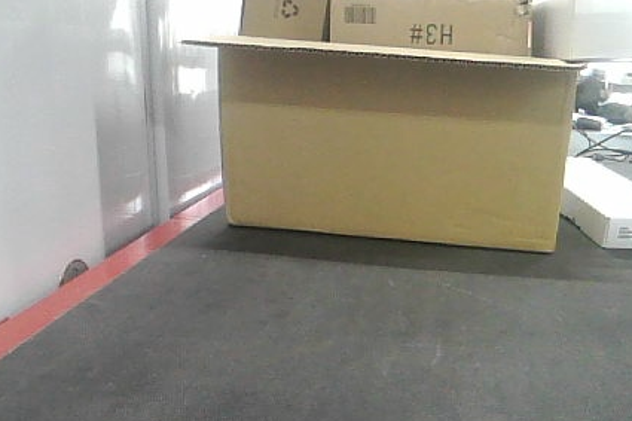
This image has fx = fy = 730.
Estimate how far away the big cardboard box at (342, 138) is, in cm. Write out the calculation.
Physical size: about 44.4 cm
Opposite edges: (221, 129), (566, 157)
Size in the image = sqrt((566 - 221)^2 + (157 - 129)^2) = 346 px
Depth = focal length * physical size / size in the image = 730 * 44.4 / 346 = 93.7 cm
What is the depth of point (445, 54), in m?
0.81
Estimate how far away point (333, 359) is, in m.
0.62
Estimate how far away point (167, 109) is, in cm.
106.5
